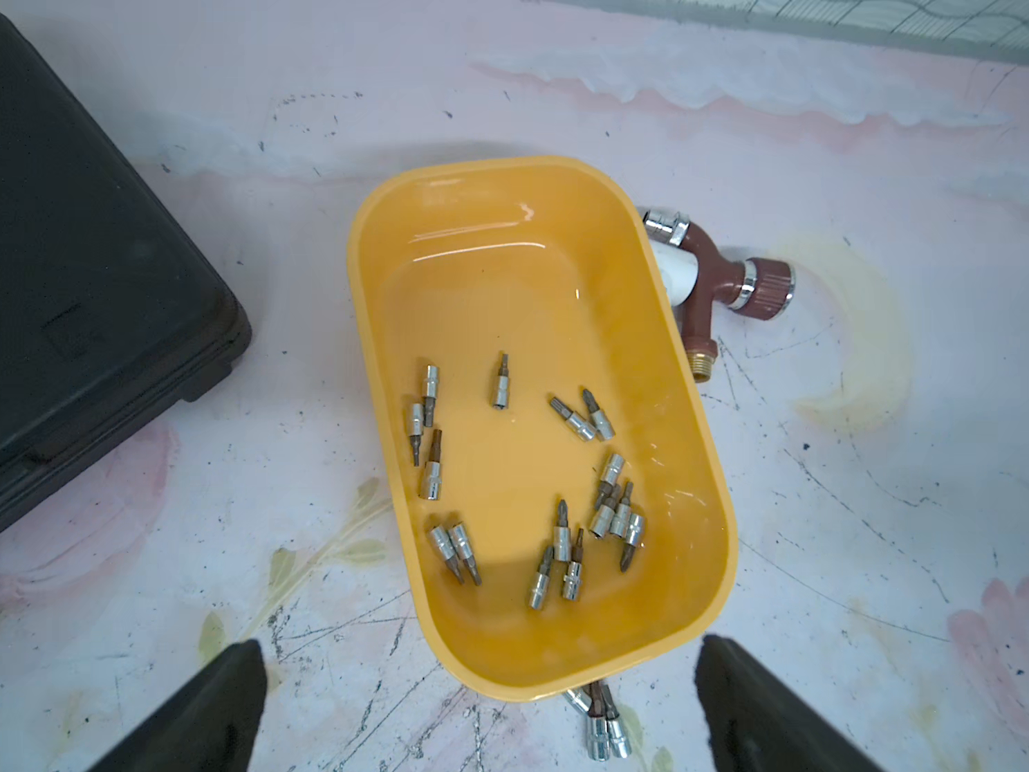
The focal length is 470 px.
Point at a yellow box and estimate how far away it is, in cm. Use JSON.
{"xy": [500, 257], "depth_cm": 30.6}
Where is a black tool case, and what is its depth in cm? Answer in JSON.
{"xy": [30, 309], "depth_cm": 19.3}
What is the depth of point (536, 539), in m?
0.28
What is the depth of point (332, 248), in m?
0.29
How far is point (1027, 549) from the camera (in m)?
0.35
